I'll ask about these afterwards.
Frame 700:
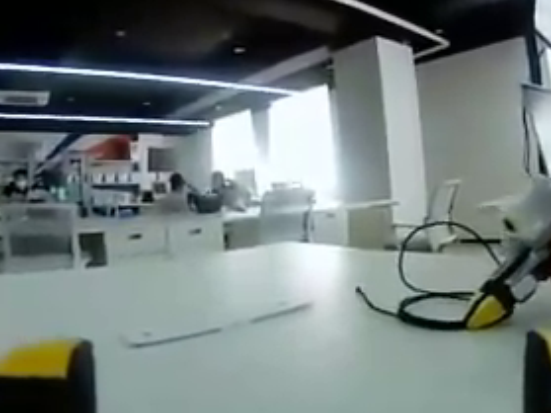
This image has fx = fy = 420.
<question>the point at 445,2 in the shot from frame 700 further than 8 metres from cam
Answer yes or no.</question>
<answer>no</answer>
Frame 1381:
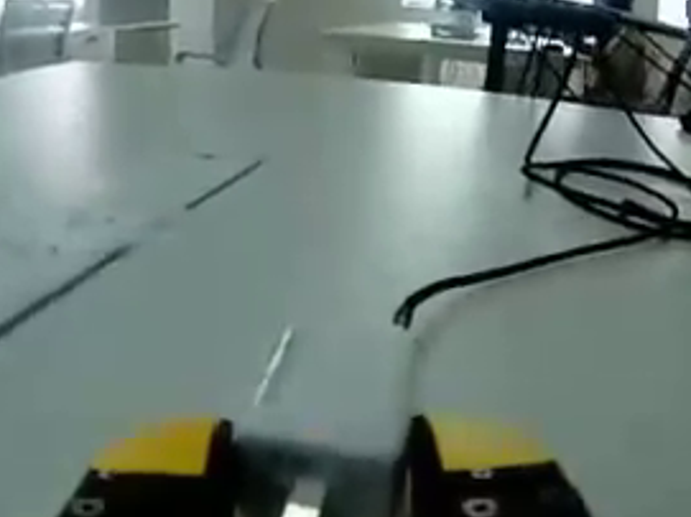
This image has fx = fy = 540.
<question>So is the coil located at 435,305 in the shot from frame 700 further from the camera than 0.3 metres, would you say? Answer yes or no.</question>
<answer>yes</answer>
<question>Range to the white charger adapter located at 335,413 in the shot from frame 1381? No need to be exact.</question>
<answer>Around 0.1 metres.</answer>
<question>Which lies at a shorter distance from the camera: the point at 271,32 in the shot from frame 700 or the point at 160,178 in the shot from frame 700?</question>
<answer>The point at 271,32 in the shot from frame 700 is the nearer one.</answer>
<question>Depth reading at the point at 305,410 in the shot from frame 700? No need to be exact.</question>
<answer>Estimated at 0.3 metres.</answer>
